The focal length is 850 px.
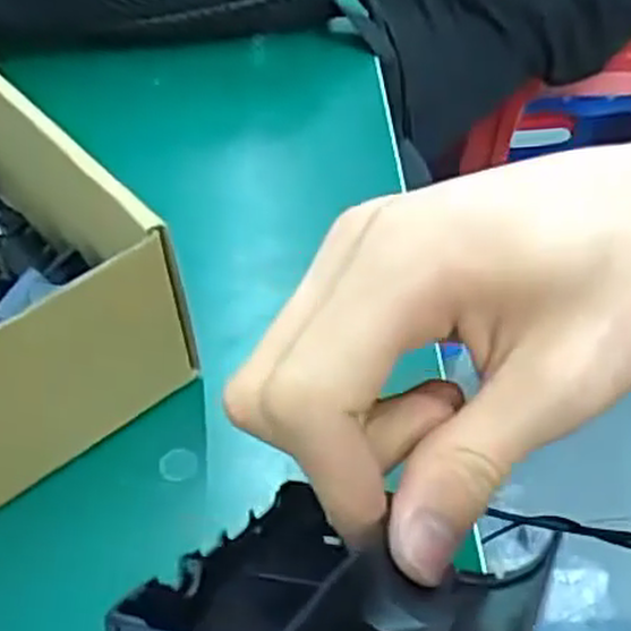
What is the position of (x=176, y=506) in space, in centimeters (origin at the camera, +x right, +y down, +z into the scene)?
(-4.9, 6.7, 29.0)

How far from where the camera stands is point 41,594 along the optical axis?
0.880ft

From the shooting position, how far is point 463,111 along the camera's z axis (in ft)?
2.70

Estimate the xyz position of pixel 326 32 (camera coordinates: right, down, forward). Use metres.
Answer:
(0.006, -0.143, 0.474)

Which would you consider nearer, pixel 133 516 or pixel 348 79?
pixel 133 516

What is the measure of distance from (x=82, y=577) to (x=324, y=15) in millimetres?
316

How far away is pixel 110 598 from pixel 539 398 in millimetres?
161

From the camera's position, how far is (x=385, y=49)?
1.528 feet

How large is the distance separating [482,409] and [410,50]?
0.65 meters

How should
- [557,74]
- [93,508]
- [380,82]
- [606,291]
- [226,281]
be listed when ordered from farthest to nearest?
1. [557,74]
2. [380,82]
3. [226,281]
4. [93,508]
5. [606,291]

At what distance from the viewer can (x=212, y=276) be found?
36.0 cm

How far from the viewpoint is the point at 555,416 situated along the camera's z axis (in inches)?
7.40

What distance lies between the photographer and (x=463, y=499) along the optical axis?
182 millimetres

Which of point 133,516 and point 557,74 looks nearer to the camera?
point 133,516

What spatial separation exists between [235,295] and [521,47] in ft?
1.79

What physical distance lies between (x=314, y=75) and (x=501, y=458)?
1.031 ft

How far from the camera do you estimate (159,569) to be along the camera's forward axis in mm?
278

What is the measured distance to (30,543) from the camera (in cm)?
27.8

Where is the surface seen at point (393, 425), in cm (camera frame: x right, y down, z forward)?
(1.8, 2.6, 19.4)

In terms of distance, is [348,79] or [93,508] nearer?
[93,508]

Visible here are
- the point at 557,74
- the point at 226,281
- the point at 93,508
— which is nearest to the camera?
the point at 93,508

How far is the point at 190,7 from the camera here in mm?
450

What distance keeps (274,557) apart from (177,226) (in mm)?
232
